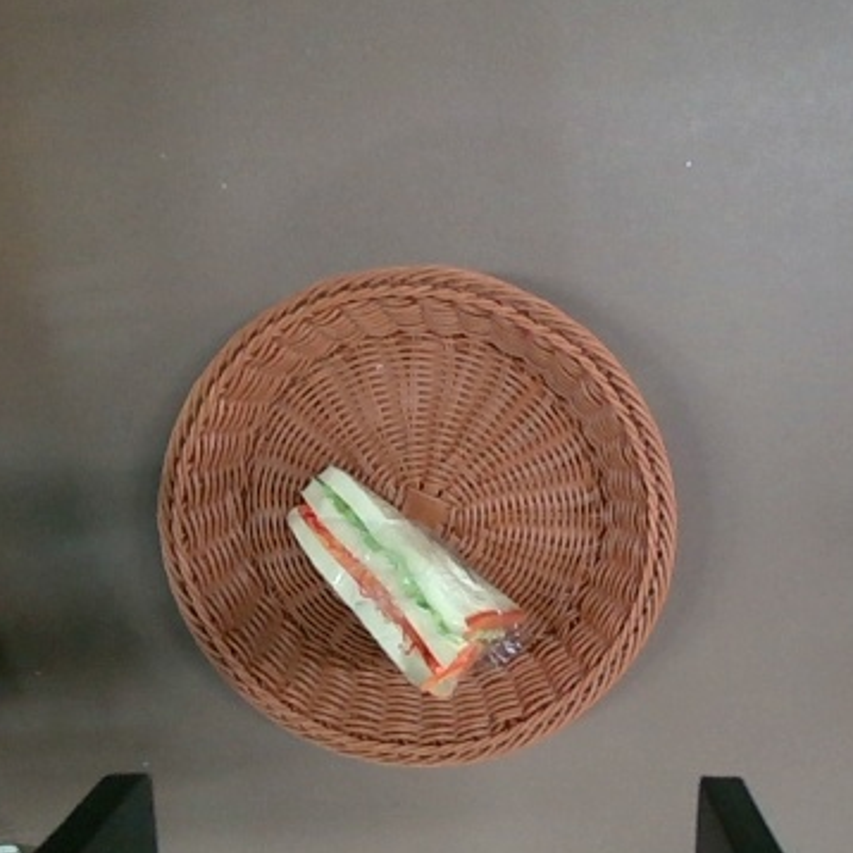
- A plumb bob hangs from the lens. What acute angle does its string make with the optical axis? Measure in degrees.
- about 11 deg
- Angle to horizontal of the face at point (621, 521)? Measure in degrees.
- about 59 deg
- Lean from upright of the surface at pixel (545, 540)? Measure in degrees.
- about 87 deg
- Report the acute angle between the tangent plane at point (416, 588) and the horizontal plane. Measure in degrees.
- about 47 deg
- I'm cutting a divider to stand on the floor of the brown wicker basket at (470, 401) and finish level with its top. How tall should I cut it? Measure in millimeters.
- about 41 mm
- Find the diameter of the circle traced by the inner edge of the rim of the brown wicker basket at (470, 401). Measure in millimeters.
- about 275 mm
